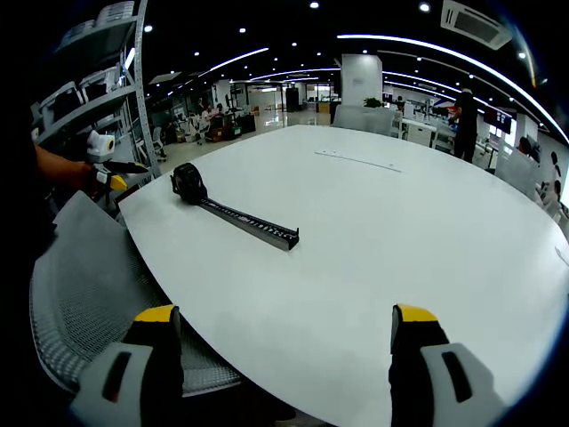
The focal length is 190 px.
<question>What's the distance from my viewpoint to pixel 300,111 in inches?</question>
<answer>211.4 inches.</answer>
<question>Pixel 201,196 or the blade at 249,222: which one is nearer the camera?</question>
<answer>The blade at 249,222.</answer>
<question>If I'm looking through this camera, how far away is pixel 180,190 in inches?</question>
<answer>15.2 inches.</answer>
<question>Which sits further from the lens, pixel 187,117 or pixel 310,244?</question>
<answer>Pixel 187,117.</answer>
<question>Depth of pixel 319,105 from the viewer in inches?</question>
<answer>206.7 inches.</answer>
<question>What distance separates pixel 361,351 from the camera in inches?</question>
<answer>5.5 inches.</answer>
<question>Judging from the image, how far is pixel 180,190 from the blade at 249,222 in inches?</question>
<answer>8.5 inches.</answer>
